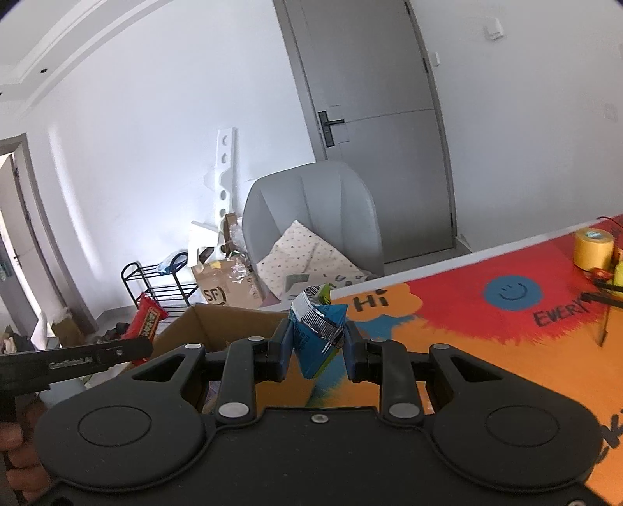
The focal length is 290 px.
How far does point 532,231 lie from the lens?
997 mm

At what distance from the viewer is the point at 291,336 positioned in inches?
5.12

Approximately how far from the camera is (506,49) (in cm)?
73.3

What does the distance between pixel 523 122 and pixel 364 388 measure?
115.3 cm

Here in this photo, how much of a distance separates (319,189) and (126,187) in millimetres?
1631

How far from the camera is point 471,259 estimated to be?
0.467 m

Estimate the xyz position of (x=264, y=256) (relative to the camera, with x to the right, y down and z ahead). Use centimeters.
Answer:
(-19.1, -0.2, 99.7)

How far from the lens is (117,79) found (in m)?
1.431

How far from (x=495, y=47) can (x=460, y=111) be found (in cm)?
56.7

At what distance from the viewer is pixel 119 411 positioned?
47mm

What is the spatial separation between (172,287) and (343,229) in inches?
63.89

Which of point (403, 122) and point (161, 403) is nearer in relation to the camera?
point (161, 403)

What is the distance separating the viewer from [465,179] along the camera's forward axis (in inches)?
62.24

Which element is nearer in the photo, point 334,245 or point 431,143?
point 334,245

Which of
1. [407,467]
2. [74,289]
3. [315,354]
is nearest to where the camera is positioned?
[407,467]

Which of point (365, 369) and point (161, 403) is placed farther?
point (365, 369)

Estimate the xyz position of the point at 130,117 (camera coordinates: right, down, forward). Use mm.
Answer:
(-1346, -990, 1565)

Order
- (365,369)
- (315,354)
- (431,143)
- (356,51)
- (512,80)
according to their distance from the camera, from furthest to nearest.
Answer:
(431,143)
(356,51)
(512,80)
(315,354)
(365,369)

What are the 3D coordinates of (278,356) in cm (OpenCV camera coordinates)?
(-1.5, 3.6, 10.0)

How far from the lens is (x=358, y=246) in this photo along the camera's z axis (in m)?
0.993

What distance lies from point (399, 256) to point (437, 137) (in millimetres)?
879

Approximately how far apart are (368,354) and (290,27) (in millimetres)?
1975

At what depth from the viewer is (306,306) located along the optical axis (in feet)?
0.454
